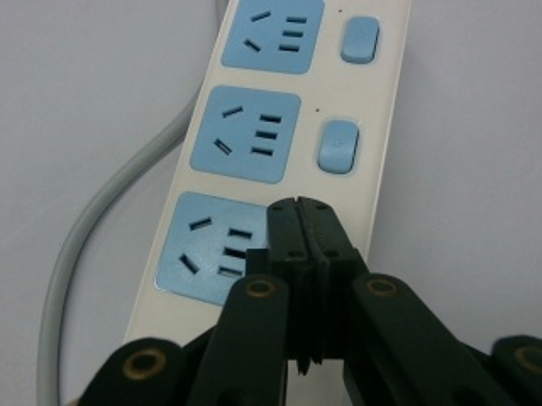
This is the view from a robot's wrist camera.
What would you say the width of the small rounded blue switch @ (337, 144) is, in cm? 1.1 cm
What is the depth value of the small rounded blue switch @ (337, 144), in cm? 12.1 cm
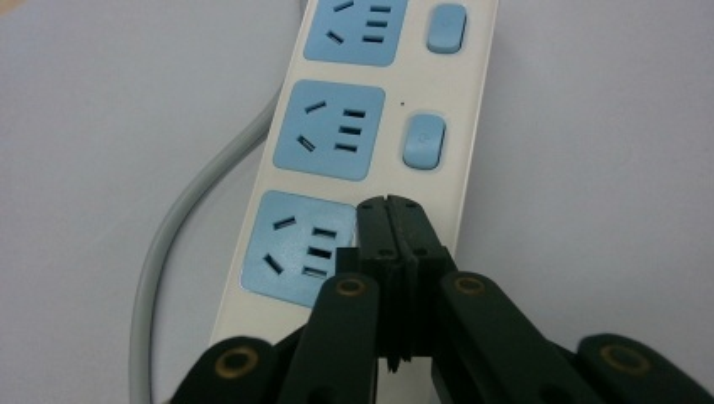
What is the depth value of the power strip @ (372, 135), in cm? 12.1 cm
